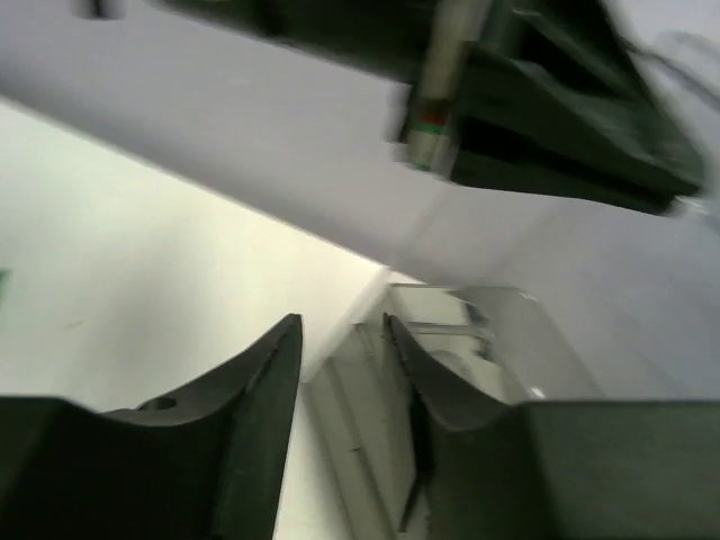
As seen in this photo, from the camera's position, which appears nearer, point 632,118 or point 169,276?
point 632,118

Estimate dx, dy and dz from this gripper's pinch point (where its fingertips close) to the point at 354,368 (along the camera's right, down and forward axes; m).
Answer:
(0.002, 0.059, 0.215)

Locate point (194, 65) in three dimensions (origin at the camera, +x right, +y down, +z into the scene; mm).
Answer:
(-191, -243, 502)

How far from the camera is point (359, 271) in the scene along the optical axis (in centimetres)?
60.3

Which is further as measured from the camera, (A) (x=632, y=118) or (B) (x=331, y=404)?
(B) (x=331, y=404)

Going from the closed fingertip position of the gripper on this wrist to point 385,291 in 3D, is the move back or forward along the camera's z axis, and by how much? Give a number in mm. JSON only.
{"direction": "forward", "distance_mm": 197}

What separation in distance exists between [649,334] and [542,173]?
1.314 ft

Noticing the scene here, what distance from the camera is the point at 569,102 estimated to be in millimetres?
126

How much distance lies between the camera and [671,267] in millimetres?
451

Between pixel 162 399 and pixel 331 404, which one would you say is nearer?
pixel 162 399

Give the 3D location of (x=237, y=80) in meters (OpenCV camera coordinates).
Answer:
(-0.144, -0.231, 0.514)

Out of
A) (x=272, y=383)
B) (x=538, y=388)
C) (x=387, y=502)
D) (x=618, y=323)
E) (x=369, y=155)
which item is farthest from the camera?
(x=369, y=155)

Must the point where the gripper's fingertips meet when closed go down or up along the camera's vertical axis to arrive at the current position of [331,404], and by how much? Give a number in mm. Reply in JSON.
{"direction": "down", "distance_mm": 95}

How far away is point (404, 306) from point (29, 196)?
373 millimetres

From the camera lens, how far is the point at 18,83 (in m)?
0.515

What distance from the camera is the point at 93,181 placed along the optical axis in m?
0.471

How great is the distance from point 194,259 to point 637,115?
1.395 ft

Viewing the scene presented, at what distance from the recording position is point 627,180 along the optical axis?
141mm

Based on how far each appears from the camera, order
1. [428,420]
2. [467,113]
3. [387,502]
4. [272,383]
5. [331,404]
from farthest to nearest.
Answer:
[331,404]
[387,502]
[467,113]
[272,383]
[428,420]

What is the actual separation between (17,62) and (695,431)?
0.679m

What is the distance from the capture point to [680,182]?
0.134 m

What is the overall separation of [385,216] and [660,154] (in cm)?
51.4

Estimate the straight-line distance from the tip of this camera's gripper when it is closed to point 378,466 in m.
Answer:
0.221

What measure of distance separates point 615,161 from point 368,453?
0.278 metres

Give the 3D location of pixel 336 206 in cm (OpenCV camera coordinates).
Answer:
(-3.3, -10.0, 63.0)

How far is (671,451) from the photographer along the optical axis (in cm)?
3.2

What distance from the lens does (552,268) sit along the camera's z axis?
60.8cm
